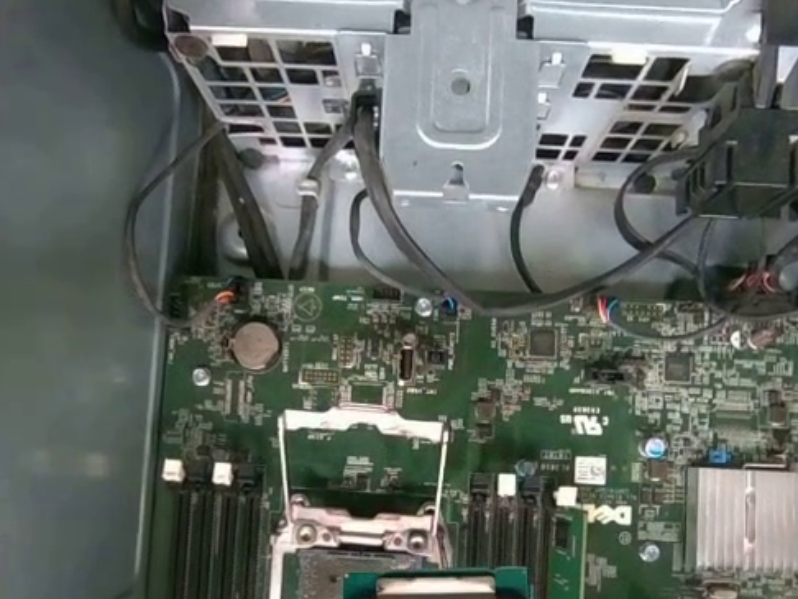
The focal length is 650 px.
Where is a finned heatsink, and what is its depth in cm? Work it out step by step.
Pixel: (744, 516)
Opposite edges: (744, 571), (747, 470)
Size in the image = sqrt((747 - 744)^2 + (571 - 470)^2) = 101 px
True size ≈ 4.1 cm
Distance = focal length * true size / size in the image = 650 * 4.1 / 101 = 26.4 cm
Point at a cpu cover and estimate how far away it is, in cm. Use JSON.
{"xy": [366, 424], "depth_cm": 27.9}
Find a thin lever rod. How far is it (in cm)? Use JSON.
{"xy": [440, 481], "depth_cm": 27.3}
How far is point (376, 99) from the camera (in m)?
0.228
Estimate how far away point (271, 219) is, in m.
0.305
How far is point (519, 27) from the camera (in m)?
0.211
